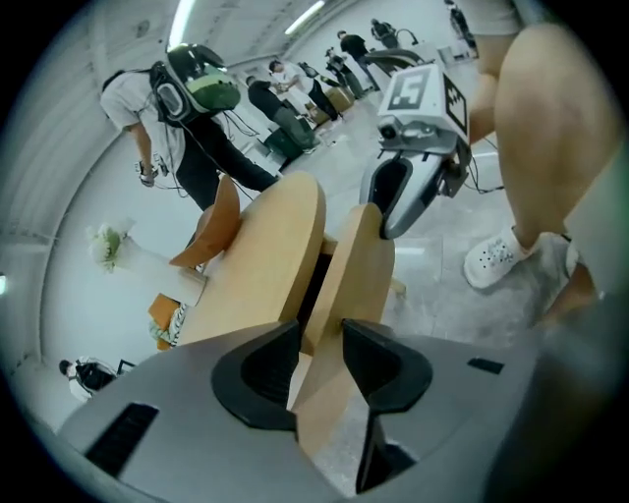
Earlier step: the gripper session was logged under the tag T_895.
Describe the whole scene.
A fisheye view from a gripper shows its dark-padded jaws near a light wooden piece of furniture, with a second gripper carrying black-and-white markers beside it. A person wearing a headset leans over on the left, and several other people are working in the background of a bright, white-walled room.
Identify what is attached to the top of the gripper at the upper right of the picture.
A white box with black-and-white square markers
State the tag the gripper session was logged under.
The gripper session was logged under the tag T_895.
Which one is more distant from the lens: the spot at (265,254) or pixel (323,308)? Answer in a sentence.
Looking at the spot at (265,254) and pixel (323,308), the one further back is the spot at (265,254).
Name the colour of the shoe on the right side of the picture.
White
